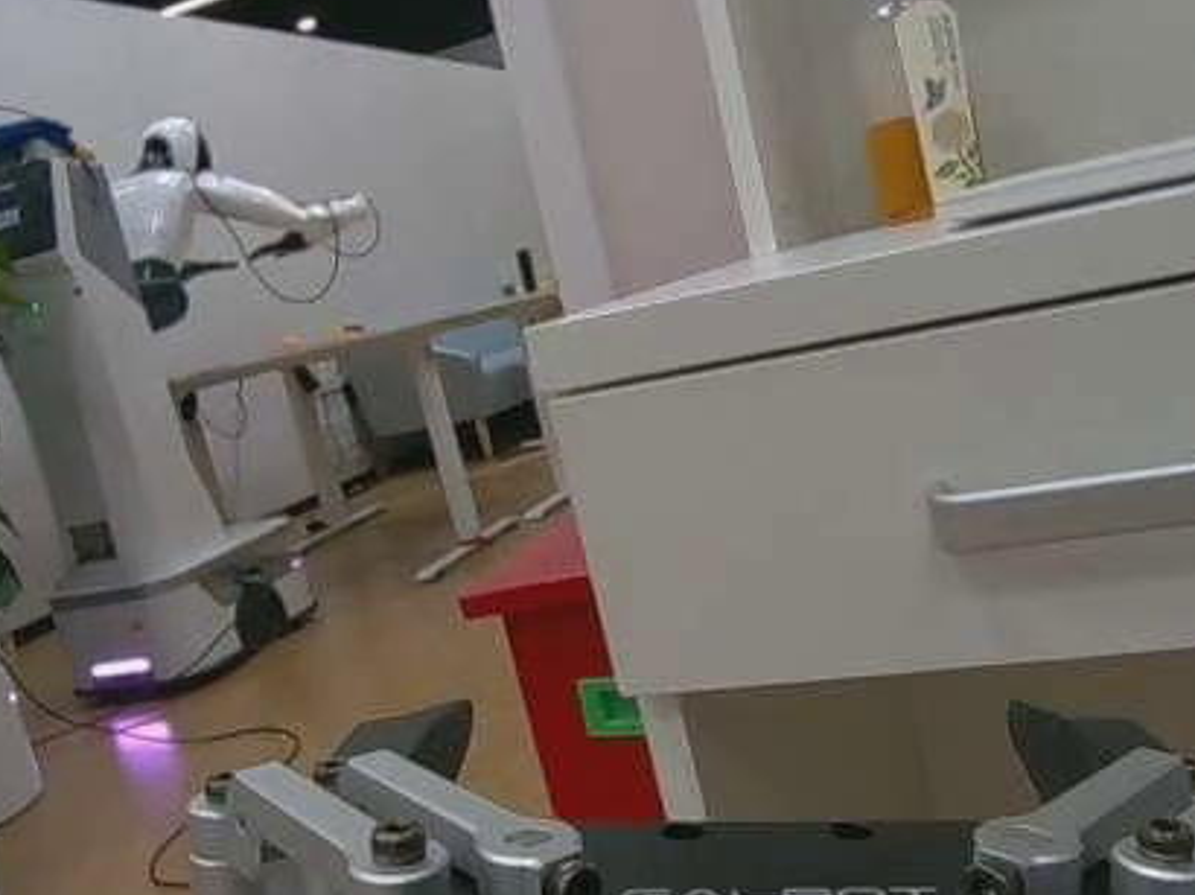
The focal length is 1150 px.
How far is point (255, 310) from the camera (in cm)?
461.0
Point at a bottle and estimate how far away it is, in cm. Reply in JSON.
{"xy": [907, 51], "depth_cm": 67.1}
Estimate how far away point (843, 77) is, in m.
0.898
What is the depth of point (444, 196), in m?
6.209
